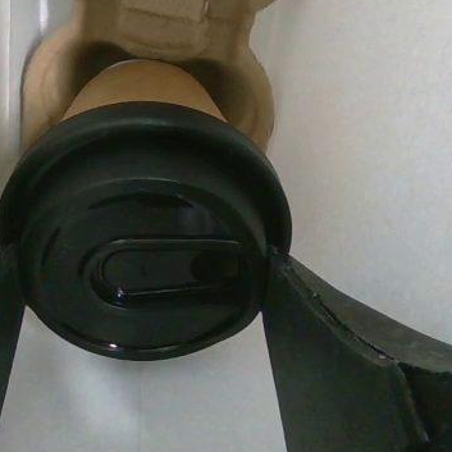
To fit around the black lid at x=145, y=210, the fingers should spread 7.5 centimetres.
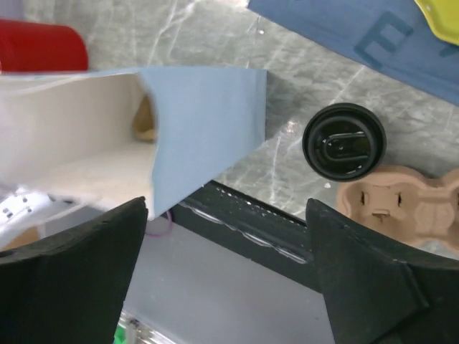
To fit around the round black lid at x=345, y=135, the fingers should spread 8.6 centimetres.
